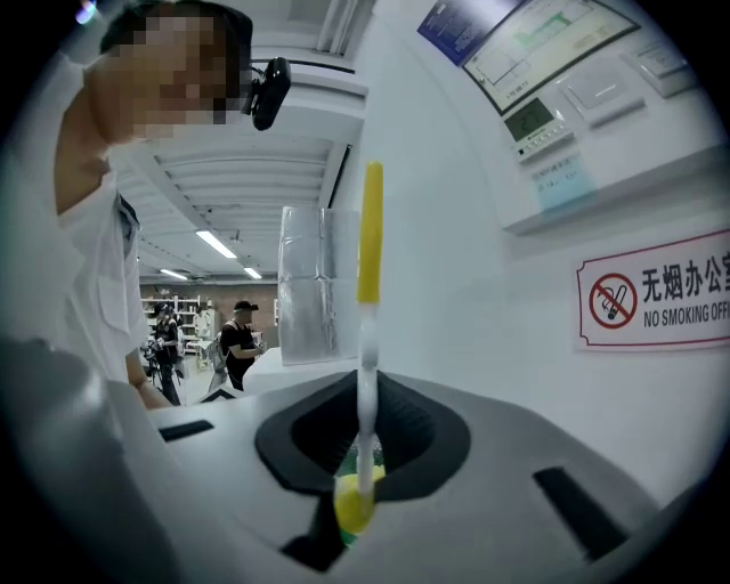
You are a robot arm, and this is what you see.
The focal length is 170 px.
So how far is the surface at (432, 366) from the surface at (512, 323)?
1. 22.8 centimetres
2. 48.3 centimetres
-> 1
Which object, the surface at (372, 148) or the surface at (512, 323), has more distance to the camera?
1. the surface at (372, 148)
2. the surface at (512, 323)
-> 1
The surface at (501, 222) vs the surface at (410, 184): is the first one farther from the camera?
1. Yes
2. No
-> 2
